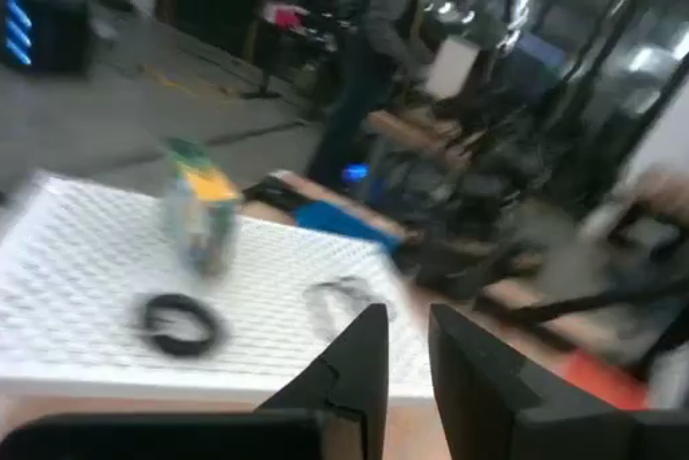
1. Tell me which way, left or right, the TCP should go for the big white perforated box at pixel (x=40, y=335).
Left.
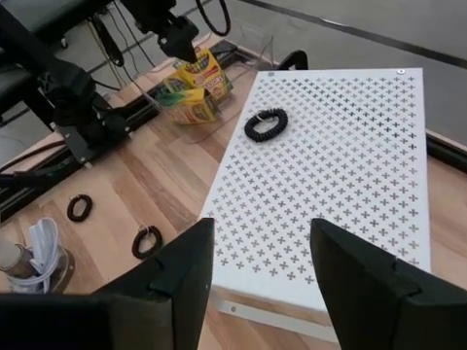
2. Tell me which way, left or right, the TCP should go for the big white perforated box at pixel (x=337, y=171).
Right.
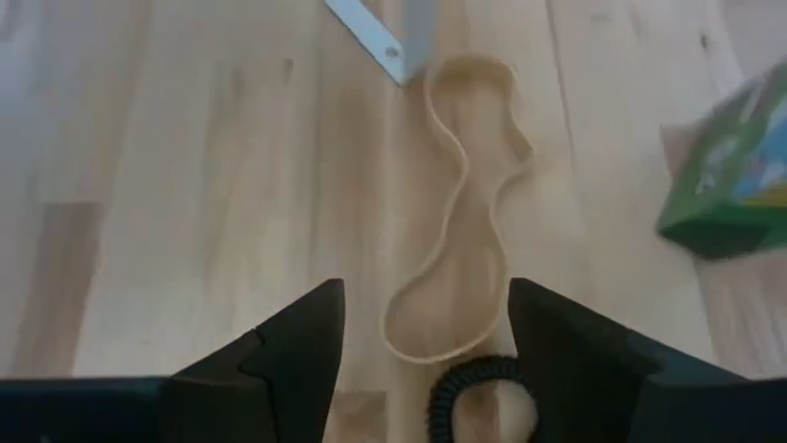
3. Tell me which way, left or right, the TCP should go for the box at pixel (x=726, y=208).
Right.
